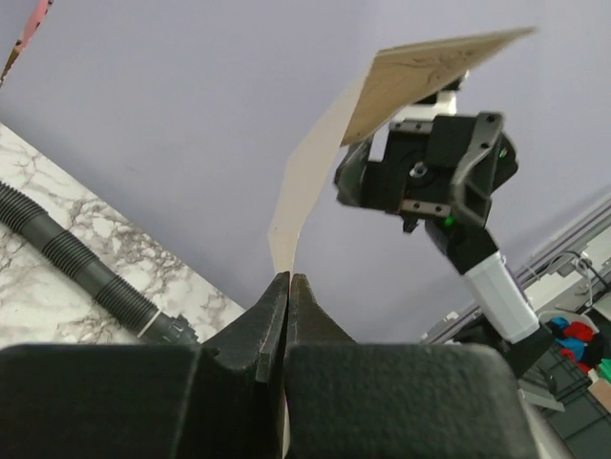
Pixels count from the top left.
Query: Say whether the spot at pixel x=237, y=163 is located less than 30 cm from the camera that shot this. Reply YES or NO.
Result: NO
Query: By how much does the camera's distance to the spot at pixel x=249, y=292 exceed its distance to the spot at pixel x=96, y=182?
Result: It's 13 cm deeper.
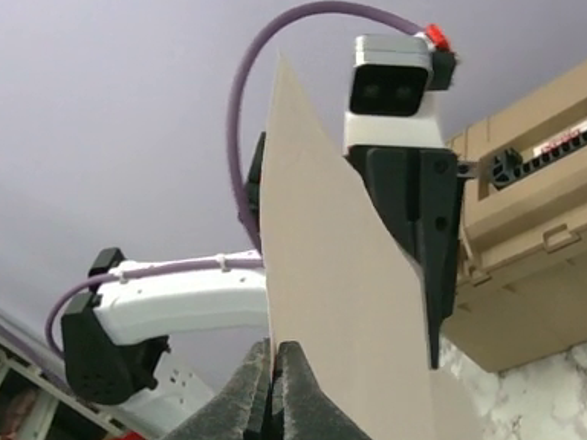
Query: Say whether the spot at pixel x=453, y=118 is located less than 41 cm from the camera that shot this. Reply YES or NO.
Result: NO
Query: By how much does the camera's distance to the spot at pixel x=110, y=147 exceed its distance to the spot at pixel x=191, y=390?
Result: It's 22 cm deeper.
